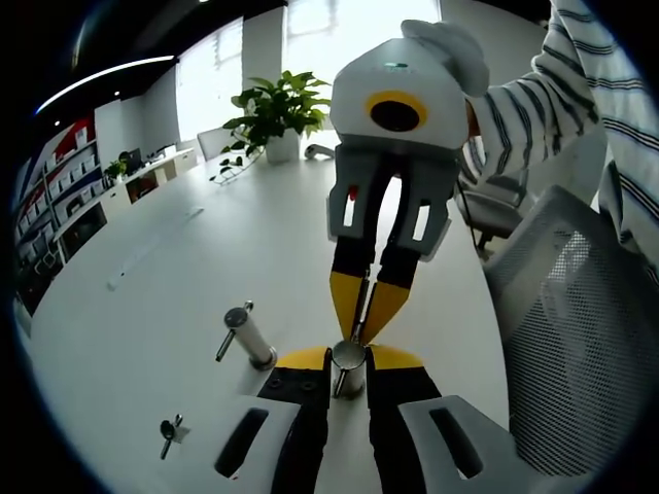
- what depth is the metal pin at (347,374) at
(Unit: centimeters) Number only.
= 12.1
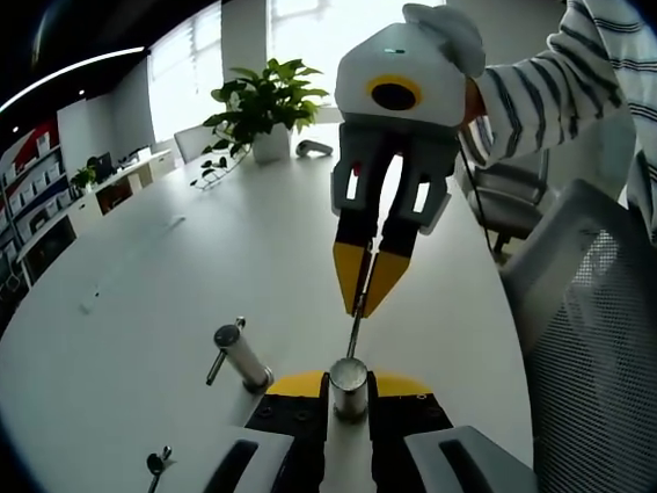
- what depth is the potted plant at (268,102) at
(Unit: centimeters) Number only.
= 65.4
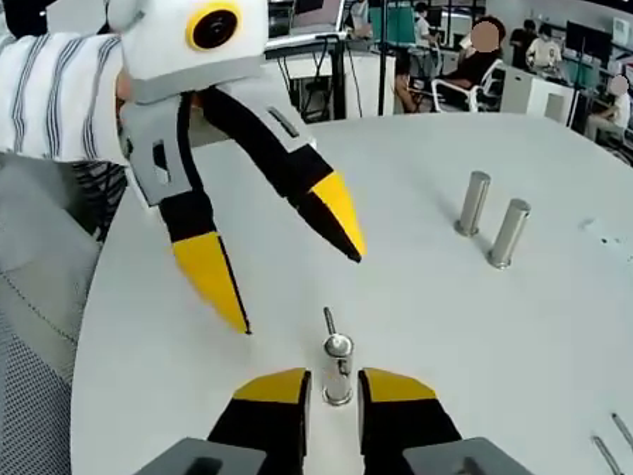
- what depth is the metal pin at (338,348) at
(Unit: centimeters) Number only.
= 12.3
